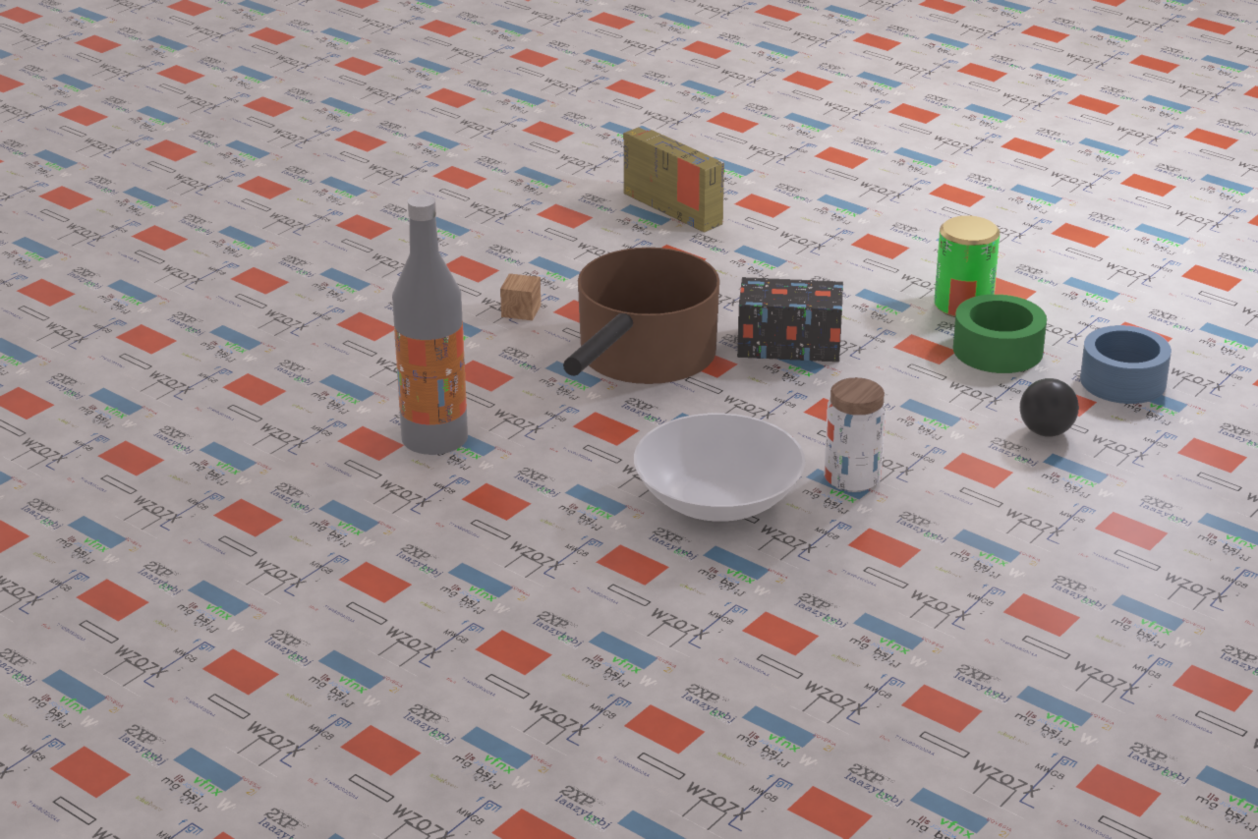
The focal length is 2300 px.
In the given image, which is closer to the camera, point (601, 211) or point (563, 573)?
point (563, 573)

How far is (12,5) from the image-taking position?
3.744 m

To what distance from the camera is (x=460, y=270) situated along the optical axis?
9.755ft

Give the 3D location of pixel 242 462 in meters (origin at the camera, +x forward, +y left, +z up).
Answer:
(2.591, 0.435, -0.048)

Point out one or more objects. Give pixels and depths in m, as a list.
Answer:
- box [673, 178]: 3.066 m

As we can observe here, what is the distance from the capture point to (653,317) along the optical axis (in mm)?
2682

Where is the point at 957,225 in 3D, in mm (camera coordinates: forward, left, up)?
(2838, -405, 239)

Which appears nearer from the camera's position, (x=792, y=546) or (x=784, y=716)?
(x=784, y=716)

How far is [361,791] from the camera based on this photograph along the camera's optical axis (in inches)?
83.51

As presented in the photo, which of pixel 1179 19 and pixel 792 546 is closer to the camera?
pixel 792 546

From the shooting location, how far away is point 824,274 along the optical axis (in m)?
2.962

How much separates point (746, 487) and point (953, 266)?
475mm

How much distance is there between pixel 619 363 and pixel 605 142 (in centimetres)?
66.0

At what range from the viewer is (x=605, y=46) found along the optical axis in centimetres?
359.3

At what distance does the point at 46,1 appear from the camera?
3758 millimetres

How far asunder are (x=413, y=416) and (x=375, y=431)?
0.267 ft

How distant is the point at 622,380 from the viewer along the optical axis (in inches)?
107.79

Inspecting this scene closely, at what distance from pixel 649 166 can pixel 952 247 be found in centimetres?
48.1
